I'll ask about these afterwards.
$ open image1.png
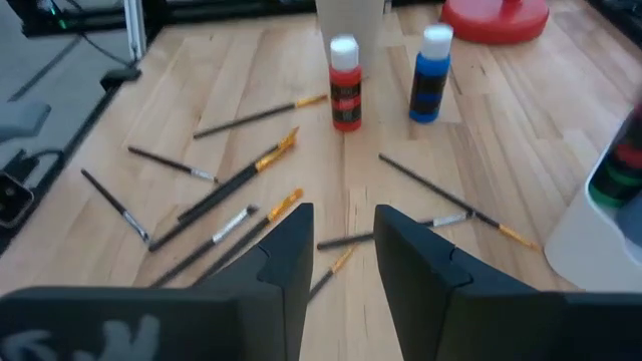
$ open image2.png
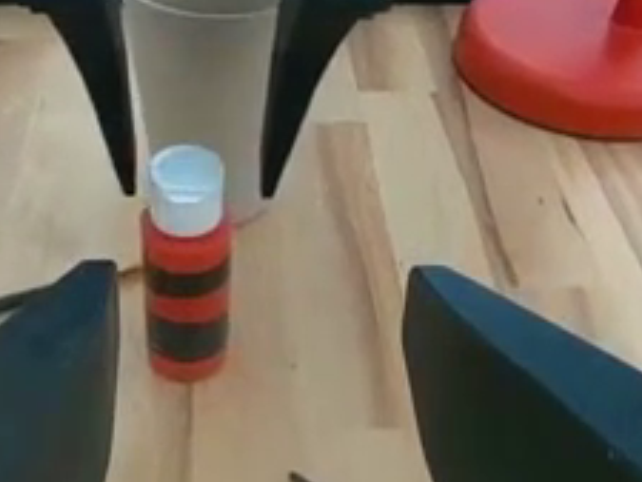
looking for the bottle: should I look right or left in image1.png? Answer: Right.
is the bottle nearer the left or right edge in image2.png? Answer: Left.
